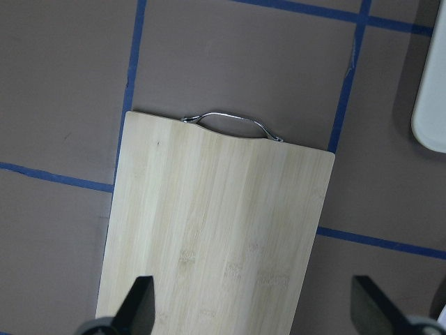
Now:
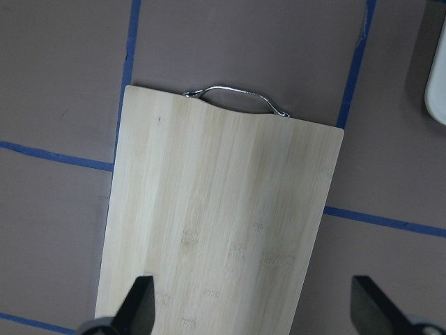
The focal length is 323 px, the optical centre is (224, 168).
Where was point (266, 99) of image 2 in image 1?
[260, 125]
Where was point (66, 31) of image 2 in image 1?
[70, 60]
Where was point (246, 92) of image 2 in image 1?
[241, 118]
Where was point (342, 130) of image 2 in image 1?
[333, 154]
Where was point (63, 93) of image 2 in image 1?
[66, 118]
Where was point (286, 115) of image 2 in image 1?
[279, 140]
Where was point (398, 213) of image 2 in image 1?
[389, 234]
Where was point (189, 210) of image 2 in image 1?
[187, 231]
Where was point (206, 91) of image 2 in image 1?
[203, 116]
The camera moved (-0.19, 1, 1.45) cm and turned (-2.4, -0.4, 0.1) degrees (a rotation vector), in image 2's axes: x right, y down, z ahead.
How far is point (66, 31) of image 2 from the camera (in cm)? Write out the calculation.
In image 1: (70, 60)
Lens distortion: small
With the camera's turn undone = (70, 60) rotated by (2.4, 0.4, -0.1) degrees = (70, 45)
Shift in y = 45 - 31 = 14 px
Pixels from centre = 45 - 168 = -123 px
Depth = (focal length * move down - pixels from centre * move ahead) / shift = (323 * 1 - (-123) * 1.45) / 14 = (323 - (-178.35)) / 14 = 501.35 / 14 = 35.8 cm
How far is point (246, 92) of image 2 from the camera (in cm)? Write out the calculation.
In image 1: (241, 118)
Lens distortion: small
With the camera's turn undone = (241, 118) rotated by (2.4, 0.4, -0.1) degrees = (243, 104)
Shift in y = 104 - 92 = 12 px
Pixels from centre = 104 - 168 = -64 px
Depth = (focal length * move down - pixels from centre * move ahead) / shift = (323 * 1 - (-64) * 1.45) / 12 = (323 - (-92.8)) / 12 = 415.8 / 12 = 34.6 cm
